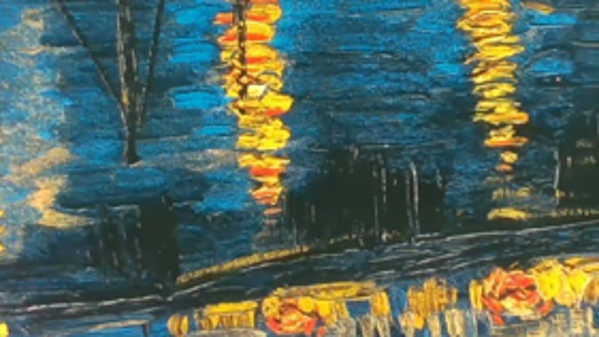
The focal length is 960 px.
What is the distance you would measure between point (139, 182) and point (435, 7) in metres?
0.159

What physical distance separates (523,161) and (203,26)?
161 mm

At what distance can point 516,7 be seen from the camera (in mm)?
438

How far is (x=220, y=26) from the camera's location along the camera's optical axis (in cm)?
44.4

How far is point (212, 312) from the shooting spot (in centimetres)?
45.5

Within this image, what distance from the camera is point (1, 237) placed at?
457 mm

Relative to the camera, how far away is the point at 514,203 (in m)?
0.444

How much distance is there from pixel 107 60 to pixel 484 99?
175mm

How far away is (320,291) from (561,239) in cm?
11.4

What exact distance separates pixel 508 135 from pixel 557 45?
47mm

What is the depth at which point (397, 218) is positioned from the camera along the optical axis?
447 millimetres

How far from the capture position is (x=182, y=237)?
1.486ft

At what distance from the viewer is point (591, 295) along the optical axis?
1.443 feet

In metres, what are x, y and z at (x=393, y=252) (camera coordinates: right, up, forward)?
(0.044, -0.039, 0.449)

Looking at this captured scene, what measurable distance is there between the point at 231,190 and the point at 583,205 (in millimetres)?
163

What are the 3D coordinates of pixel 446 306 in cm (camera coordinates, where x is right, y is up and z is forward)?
(6.9, -6.4, 44.9)

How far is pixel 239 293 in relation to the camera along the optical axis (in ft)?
1.489

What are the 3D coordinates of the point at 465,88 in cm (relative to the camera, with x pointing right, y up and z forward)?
(7.7, 3.7, 44.1)
